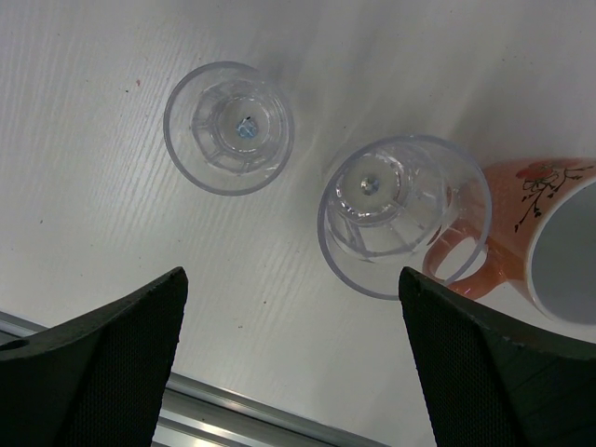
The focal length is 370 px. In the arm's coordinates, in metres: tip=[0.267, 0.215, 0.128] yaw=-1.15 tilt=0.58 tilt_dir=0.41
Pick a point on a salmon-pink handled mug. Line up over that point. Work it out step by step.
Salmon-pink handled mug: pixel (541, 242)
Going straight down, the gripper lands at: (292, 208)
Offset right in the image ~ 0.114 m
Offset up in the image ~ 0.007 m, ignoring height (the point only appears below the landing spot because of the viewpoint)
Image right, in the arm's axes = (cos(yaw), sin(yaw)) = (cos(-1.15), sin(-1.15)) = (0.408, -0.913)
Image up, in the arm's axes = (-sin(yaw), cos(yaw)) = (0.913, 0.408)
Move = offset right * image right + offset up * image up = 0.114 * (0.408, -0.913) + 0.007 * (0.913, 0.408) = (0.053, -0.101) m
Goal = tip + move = (0.267, 0.215) + (0.053, -0.101) = (0.320, 0.114) m
Length of the move = sqrt(0.053**2 + (-0.101)**2) = 0.114 m
Lined up to begin with (within 0.02 m)? 0.114 >= 0.02, so no
